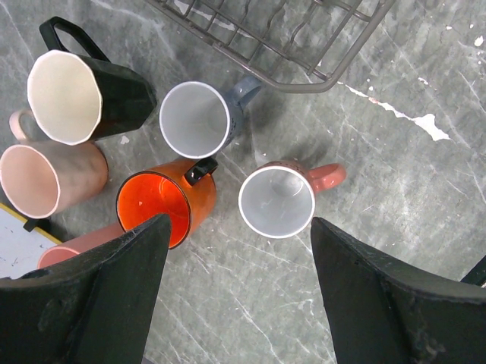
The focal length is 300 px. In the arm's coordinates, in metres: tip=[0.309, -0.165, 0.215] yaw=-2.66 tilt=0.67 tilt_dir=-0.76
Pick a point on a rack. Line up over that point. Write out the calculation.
Rack: pixel (304, 45)
Where the gripper would land: (287, 164)
Gap right in the picture ≈ 0.010 m
Gap up in the picture ≈ 0.120 m
Picture right, in the arm's axes = (cos(yaw), sin(yaw)) = (cos(-2.66), sin(-2.66)) = (-0.886, -0.463)
Picture up, in the arm's axes = (-sin(yaw), cos(yaw)) = (0.463, -0.886)
Move = gap right × picture right + gap up × picture up = 0.010 × (-0.886, -0.463) + 0.120 × (0.463, -0.886) = (0.047, -0.111) m
New position = tip + move = (0.309, -0.165) + (0.047, -0.111) = (0.356, -0.276) m
Distance to move = √(0.047² + (-0.111)²) = 0.121 m
Lined up already (within 0.02 m)? 0.121 ≥ 0.02, so no
